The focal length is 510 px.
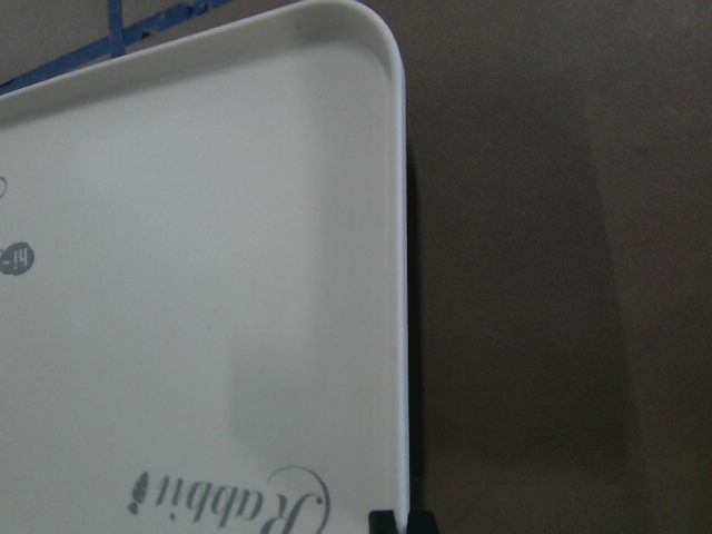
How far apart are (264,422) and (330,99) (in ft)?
0.416

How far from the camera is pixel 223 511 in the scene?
19.4cm

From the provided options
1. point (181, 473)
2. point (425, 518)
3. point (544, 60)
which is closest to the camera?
point (425, 518)

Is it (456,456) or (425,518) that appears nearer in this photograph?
(425,518)

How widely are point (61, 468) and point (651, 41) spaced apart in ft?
0.936

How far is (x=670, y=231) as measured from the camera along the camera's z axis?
165mm

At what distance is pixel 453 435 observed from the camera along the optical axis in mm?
192

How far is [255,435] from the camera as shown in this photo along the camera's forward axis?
194 millimetres

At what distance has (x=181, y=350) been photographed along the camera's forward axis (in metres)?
0.211

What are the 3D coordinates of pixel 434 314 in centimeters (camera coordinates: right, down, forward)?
(2.9, 1.9, 19.7)

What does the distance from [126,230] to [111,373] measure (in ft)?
0.206

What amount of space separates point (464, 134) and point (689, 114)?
0.237 feet

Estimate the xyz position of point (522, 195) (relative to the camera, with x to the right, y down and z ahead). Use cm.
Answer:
(5.9, -2.5, 18.5)

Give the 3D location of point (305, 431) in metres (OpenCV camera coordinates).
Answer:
(-0.019, 0.060, 0.188)

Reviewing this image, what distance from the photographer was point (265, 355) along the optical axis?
0.197 m

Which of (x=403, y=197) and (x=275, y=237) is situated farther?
(x=275, y=237)

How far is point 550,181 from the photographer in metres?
0.181

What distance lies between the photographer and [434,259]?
197mm

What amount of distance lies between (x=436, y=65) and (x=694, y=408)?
0.488 ft

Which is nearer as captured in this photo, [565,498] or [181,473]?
[565,498]

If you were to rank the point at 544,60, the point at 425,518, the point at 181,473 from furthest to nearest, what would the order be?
the point at 181,473
the point at 544,60
the point at 425,518

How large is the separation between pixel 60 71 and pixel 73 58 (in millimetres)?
12

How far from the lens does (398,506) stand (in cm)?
15.5
